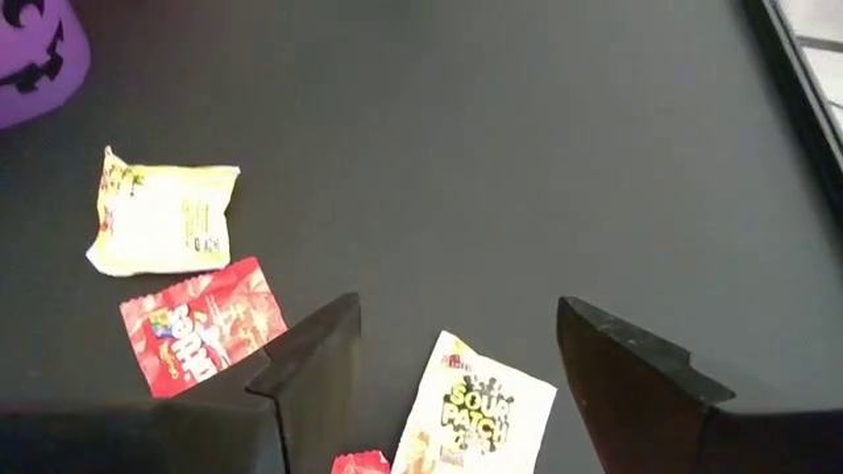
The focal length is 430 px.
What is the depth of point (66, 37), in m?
0.259
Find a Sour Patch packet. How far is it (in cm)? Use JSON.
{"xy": [470, 420], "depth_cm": 23.1}
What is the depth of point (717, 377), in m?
0.064
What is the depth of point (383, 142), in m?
0.301
